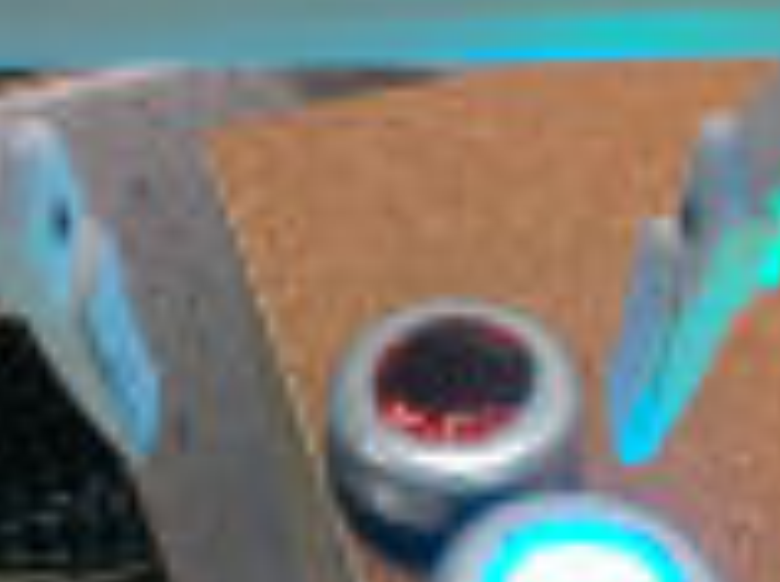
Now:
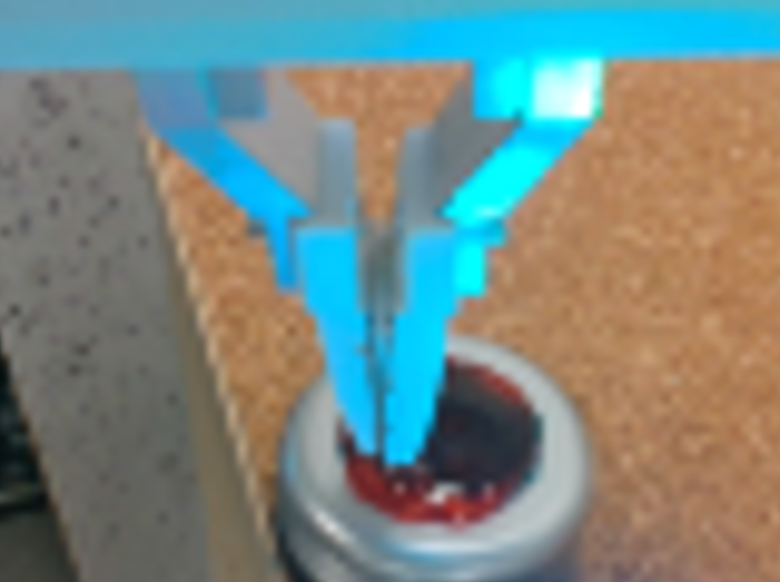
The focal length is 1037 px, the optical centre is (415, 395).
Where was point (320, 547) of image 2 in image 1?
[360, 469]
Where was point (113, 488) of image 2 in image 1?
[220, 556]
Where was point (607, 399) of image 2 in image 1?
[612, 360]
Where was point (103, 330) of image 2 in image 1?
[204, 404]
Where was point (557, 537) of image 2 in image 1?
[555, 449]
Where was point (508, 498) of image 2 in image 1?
[508, 417]
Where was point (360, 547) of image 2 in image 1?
[390, 464]
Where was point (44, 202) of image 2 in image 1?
[145, 288]
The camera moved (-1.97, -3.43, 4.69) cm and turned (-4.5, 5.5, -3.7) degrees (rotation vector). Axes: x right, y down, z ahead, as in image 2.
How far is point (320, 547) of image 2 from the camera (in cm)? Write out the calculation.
Same point in image 1: (360, 469)
Lens distortion: small
Without the rotation = (360, 469) rotated by (4.5, -5.5, 3.7) degrees = (258, 381)
Parallax in y = 381 − 547 = -166 px
Pixels from centre = 381 − 395 = -14 px
Depth = (focal length × move down − pixels from centre × move ahead) / parallax = (1037 × (-3.43) − (-14) × 4.69) / (-166) = (-3556.91 − (-65.66)) / (-166) = -3491.25 / (-166) = 21.0 cm
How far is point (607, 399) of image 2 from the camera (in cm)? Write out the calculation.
Same point in image 1: (612, 360)
Lens distortion: small
Without the rotation = (612, 360) rotated by (4.5, -5.5, 3.7) degrees = (516, 289)
Parallax in y = 289 − 399 = -110 px
Pixels from centre = 289 − 395 = -106 px
Depth = (focal length × move down − pixels from centre × move ahead) / parallax = (1037 × (-3.43) − (-106) × 4.69) / (-110) = (-3556.91 − (-497.14)) / (-110) = -3059.77 / (-110) = 27.8 cm
